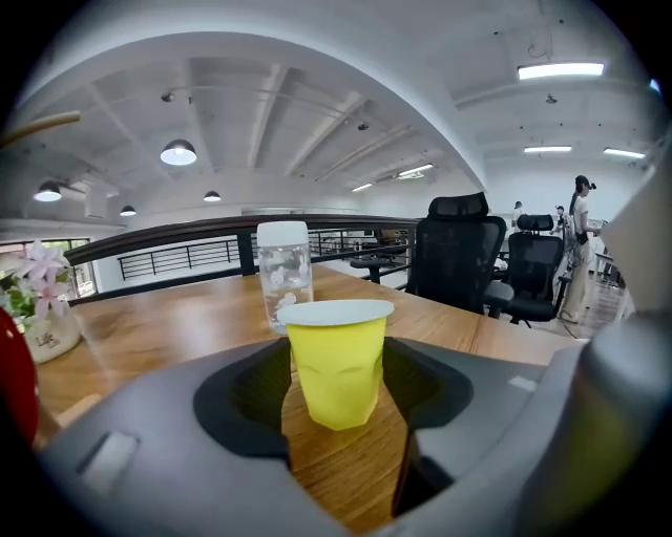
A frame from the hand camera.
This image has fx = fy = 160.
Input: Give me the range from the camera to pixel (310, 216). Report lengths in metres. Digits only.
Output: 0.79
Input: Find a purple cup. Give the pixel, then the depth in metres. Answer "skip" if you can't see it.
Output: skip
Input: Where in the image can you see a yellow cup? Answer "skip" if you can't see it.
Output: (336, 358)
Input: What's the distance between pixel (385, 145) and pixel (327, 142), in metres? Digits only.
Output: 1.67
